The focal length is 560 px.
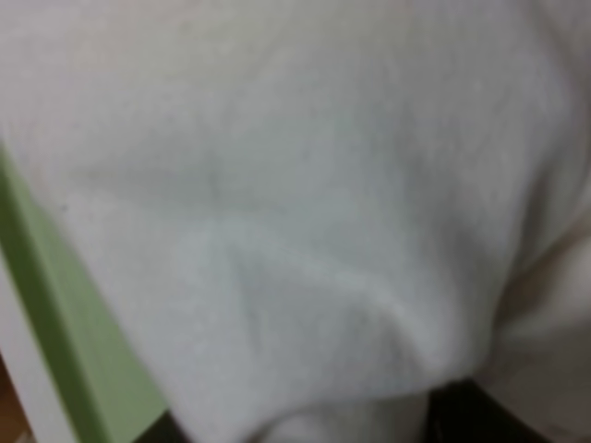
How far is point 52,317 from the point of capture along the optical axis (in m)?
0.251

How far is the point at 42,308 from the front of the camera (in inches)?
9.89

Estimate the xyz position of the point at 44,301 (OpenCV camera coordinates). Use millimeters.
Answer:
(-110, 37, 250)

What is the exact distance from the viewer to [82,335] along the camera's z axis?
0.816ft

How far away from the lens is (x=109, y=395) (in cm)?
25.1

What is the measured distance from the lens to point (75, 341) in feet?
0.822

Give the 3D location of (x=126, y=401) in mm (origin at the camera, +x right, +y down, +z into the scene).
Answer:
(-74, 80, 249)

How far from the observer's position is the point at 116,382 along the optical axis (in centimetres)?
24.9

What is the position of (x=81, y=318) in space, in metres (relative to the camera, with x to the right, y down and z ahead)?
(-0.093, 0.044, 0.247)

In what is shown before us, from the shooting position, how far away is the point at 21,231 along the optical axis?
245mm

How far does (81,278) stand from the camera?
24.2 cm

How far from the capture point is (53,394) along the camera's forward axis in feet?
0.857

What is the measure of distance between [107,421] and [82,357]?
0.102ft
